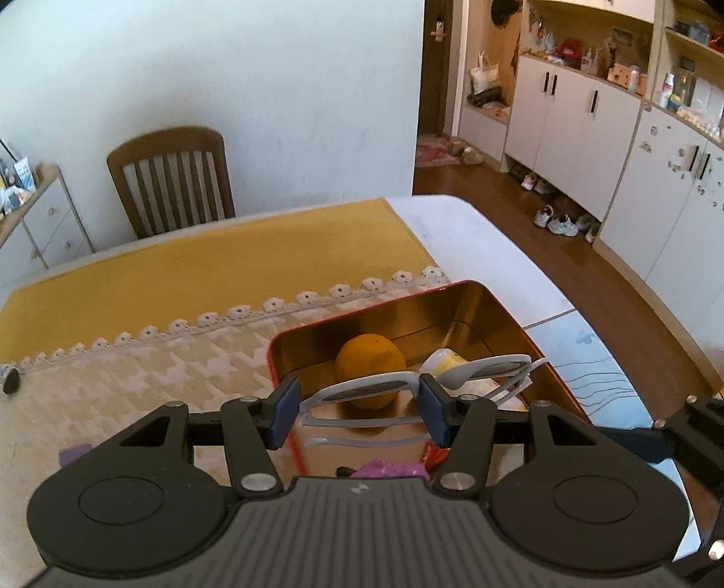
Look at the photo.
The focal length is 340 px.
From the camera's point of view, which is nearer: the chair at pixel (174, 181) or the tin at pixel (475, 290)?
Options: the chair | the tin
the tin
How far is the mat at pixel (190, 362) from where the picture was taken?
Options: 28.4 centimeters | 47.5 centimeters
28.4 centimeters
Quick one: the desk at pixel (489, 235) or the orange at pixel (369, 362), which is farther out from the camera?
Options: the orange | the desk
the desk
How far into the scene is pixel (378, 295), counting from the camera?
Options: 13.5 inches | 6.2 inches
13.5 inches
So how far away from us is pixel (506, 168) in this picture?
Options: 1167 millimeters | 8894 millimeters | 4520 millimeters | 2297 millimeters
2297 millimeters
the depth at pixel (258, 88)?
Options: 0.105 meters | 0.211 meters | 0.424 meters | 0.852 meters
0.852 meters
